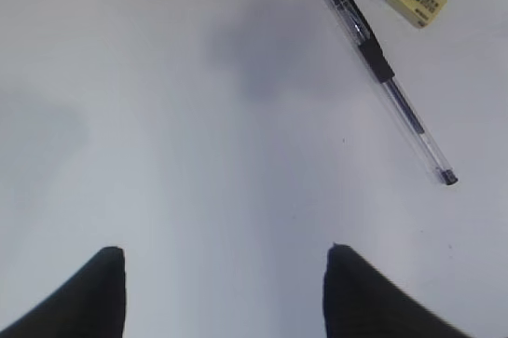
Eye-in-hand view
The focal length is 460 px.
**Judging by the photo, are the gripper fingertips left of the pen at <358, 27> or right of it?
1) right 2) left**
2)

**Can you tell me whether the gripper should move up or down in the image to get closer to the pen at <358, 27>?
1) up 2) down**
1)

